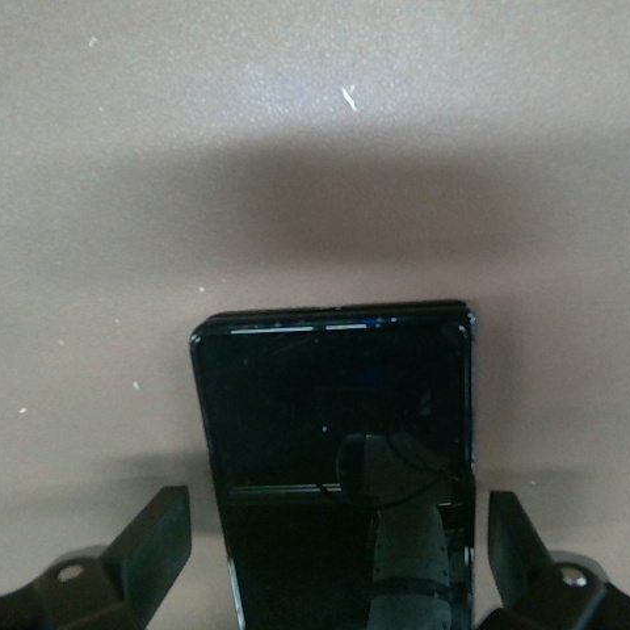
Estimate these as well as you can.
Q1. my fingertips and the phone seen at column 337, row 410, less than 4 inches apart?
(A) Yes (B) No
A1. (A)

